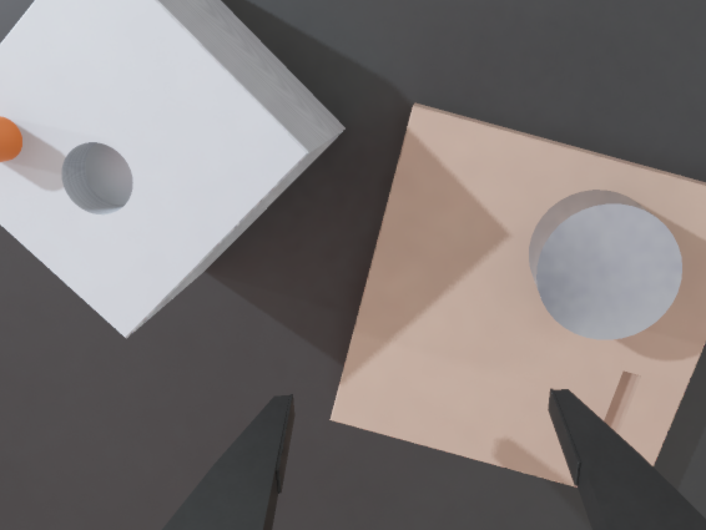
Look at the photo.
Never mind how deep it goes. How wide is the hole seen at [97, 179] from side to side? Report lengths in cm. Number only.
2.0
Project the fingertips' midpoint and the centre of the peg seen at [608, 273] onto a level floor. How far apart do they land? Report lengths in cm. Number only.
6.4
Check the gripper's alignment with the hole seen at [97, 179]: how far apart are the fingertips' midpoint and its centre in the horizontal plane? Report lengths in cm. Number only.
11.0
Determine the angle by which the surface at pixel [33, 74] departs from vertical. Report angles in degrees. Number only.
90
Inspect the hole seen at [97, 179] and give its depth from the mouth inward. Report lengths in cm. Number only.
1.3
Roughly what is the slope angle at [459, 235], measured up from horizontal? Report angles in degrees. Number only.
0
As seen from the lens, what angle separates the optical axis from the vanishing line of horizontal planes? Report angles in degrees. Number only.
71
